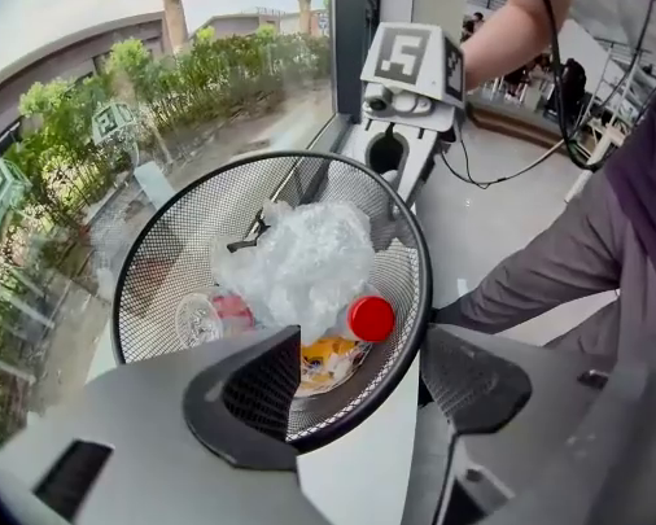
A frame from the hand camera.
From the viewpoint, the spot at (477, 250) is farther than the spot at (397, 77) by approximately 749 mm.
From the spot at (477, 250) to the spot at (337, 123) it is 950 mm.
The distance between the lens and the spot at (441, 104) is 123 mm.
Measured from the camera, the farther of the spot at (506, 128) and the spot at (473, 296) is the spot at (506, 128).
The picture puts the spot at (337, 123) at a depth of 687 mm.
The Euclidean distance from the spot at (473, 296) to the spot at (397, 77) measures 508 mm.
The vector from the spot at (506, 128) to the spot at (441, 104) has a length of 2719 mm.
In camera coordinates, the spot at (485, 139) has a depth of 1408 mm.
